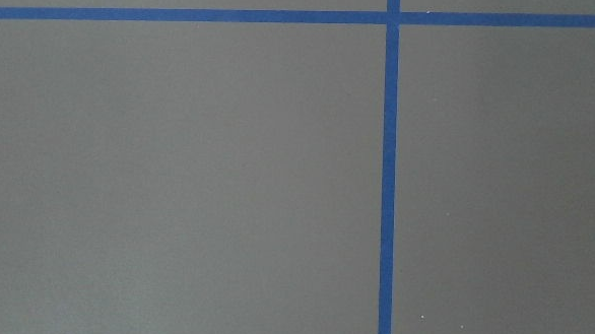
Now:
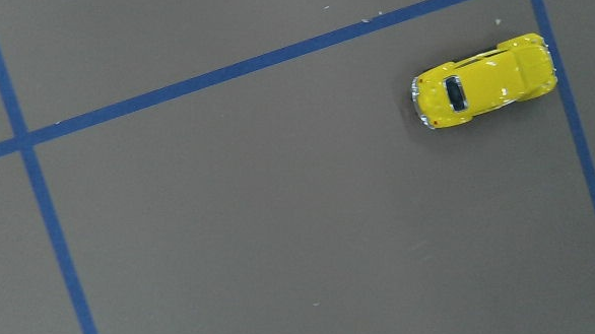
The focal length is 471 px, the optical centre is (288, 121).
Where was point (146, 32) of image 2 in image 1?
out of view
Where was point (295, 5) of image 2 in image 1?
out of view
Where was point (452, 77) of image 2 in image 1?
out of view
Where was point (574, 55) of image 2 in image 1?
out of view
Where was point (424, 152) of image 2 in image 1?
out of view
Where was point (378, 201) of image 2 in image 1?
out of view
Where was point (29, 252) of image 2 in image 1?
[360, 114]
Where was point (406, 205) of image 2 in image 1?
out of view
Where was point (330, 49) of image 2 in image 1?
out of view
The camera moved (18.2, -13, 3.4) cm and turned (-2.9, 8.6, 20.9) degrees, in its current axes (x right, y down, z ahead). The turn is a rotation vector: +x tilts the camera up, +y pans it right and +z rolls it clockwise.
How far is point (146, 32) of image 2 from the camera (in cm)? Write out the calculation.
Same point in image 1: out of view, so can't triangulate
Depth ~ 34.8 cm
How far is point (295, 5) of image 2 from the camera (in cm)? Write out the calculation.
Same point in image 1: out of view, so can't triangulate
Depth ~ 35.8 cm
